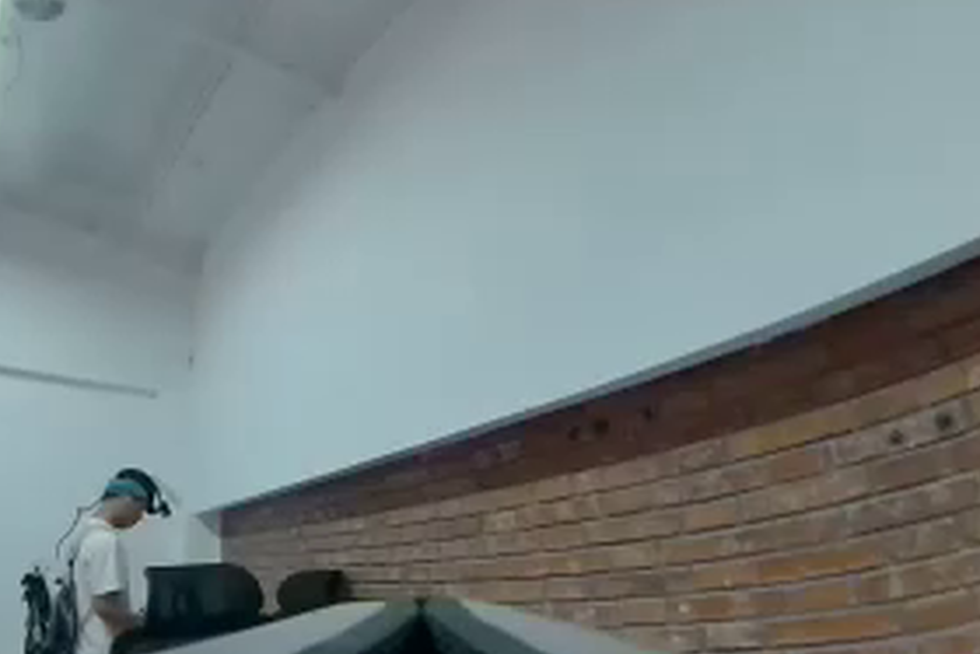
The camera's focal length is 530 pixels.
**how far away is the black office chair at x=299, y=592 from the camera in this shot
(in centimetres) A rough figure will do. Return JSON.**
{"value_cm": 177}

